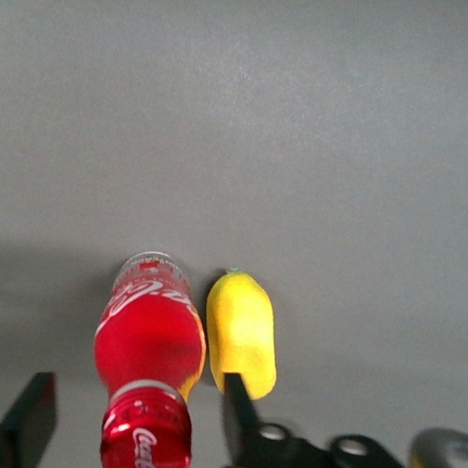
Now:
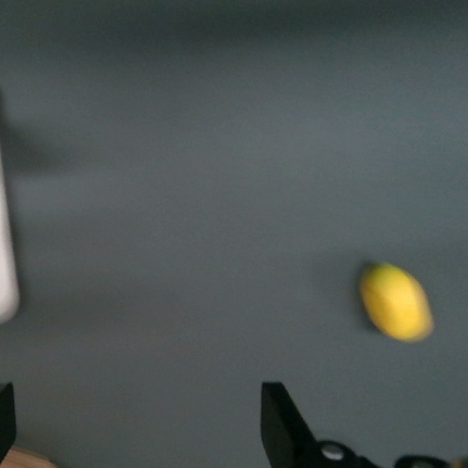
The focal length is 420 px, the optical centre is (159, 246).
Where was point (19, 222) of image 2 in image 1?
out of view
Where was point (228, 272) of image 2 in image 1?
[4, 227]
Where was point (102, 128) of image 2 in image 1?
out of view
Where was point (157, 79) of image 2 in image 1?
out of view
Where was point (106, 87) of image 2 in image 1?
out of view
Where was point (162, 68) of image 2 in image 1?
out of view
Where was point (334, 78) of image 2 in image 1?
out of view
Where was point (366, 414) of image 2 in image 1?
out of view
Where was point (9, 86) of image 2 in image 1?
out of view
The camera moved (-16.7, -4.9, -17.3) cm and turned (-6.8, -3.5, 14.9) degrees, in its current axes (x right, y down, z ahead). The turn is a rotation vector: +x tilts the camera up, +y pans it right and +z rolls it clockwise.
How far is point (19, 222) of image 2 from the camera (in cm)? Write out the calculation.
Same point in image 1: out of view, so can't triangulate
Depth ≈ 43.8 cm
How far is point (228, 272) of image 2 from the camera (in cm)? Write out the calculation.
Same point in image 1: (4, 227)
Lens distortion: small
Without the rotation = (4, 227) rotated by (6.8, 3.5, -14.9) degrees = (25, 215)
Disparity in x = 25 - 228 = -203 px
Pixels from centre = 25 - 159 = -134 px
Depth = (focal length * move right - pixels from centre * move ahead) / disparity = (420 * (-16.7) - (-134) * (-17.3)) / (-203) = (-7014 - 2318.2) / (-203) = -9332.2 / (-203) = 46.0 cm
